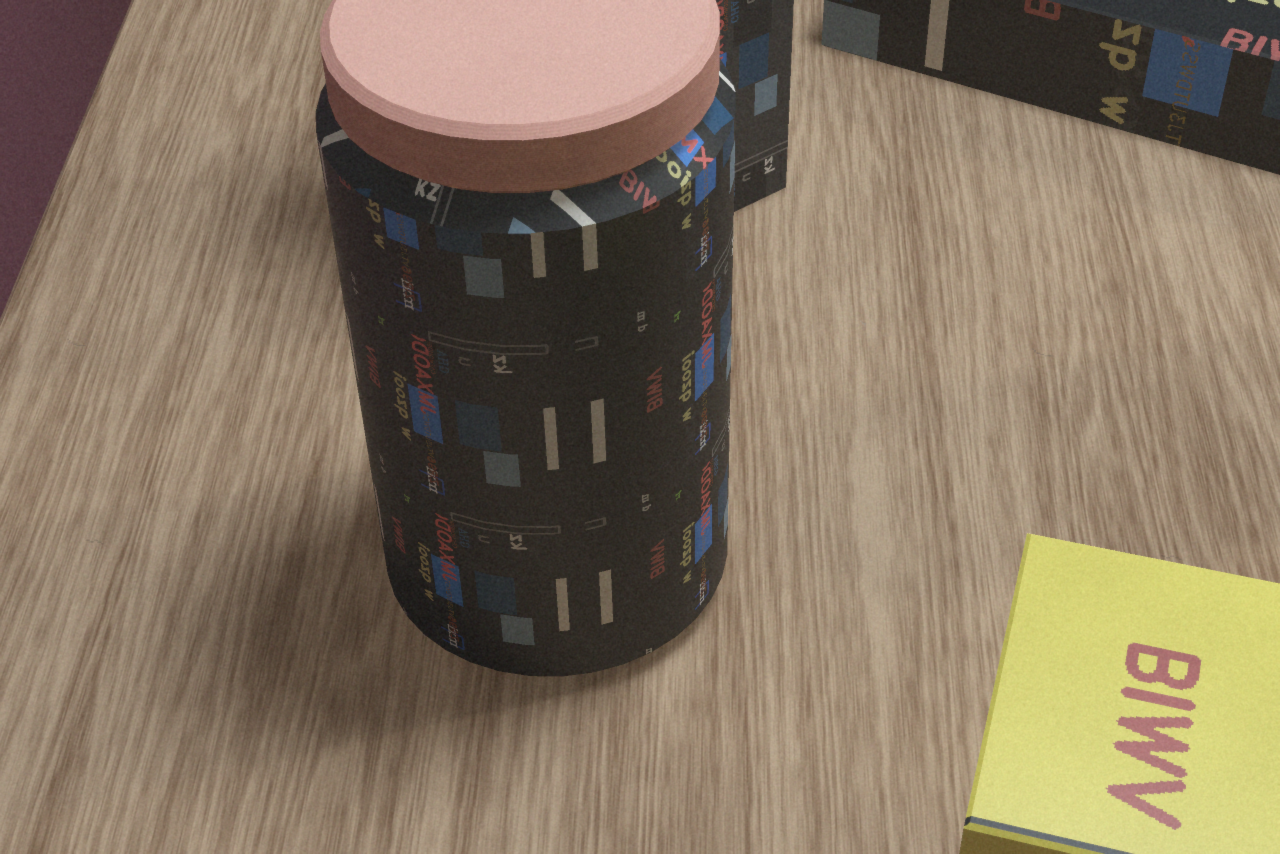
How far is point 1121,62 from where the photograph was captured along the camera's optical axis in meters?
0.577

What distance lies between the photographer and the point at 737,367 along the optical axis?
52.0 centimetres

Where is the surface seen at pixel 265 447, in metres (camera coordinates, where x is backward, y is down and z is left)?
(-0.501, 0.005, 0.096)

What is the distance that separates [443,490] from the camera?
40.4 centimetres

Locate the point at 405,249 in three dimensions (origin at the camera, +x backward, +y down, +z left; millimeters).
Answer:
(-361, -33, 43)

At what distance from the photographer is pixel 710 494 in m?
0.428

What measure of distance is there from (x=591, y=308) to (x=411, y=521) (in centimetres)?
8.0

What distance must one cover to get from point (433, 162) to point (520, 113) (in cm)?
1.8

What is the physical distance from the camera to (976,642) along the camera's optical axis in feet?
1.479

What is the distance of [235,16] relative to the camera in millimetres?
648

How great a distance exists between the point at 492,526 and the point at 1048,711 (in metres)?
0.135

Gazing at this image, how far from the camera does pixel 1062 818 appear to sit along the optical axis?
29.9 centimetres

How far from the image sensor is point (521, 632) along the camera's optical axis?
1.405 ft

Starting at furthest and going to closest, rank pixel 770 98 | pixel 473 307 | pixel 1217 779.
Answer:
1. pixel 770 98
2. pixel 473 307
3. pixel 1217 779

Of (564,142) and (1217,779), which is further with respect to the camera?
(564,142)

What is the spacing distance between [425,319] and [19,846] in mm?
149

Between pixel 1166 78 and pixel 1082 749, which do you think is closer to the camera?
pixel 1082 749
